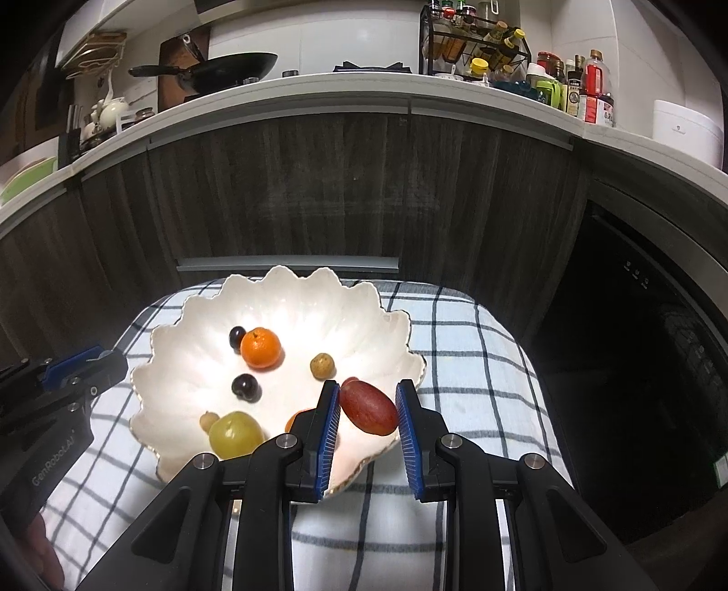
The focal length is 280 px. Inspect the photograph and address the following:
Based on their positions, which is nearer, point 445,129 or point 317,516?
point 317,516

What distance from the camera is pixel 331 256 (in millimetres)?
610

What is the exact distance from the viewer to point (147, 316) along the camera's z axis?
358 mm

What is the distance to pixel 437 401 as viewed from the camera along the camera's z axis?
273 mm

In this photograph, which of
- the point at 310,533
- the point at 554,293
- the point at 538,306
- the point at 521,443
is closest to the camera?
the point at 310,533

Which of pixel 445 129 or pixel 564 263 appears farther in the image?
pixel 564 263

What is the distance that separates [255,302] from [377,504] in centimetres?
27.1

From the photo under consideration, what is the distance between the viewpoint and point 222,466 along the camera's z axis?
0.208ft

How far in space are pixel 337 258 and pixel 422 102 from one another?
37.4 centimetres

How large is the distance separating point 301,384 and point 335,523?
0.149 metres

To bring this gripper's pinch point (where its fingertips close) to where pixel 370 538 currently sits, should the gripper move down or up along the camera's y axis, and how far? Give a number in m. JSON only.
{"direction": "down", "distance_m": 0.140}

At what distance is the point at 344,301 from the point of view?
1.079 feet

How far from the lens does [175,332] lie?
270 mm

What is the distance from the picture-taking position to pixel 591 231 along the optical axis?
1.402 feet

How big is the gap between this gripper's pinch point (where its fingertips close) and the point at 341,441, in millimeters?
129

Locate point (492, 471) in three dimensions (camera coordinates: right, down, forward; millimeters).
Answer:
(34, 44, 63)

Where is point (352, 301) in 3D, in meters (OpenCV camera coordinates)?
(-0.017, -0.014, 0.324)

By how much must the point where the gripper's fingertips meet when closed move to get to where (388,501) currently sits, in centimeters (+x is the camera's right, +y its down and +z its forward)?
(1.6, 11.9, 6.5)

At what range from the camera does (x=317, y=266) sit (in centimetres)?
60.6

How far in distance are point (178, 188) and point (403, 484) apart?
2.289ft

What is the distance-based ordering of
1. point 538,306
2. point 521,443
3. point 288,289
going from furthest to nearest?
point 538,306, point 288,289, point 521,443

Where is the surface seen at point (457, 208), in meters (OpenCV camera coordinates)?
(0.181, -0.212, 0.522)

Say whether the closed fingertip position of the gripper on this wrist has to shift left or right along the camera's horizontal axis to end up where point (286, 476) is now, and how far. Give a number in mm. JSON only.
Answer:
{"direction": "left", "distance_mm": 23}

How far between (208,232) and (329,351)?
0.478m

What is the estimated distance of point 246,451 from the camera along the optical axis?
0.620 ft

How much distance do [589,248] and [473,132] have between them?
335 millimetres

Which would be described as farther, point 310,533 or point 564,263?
point 564,263
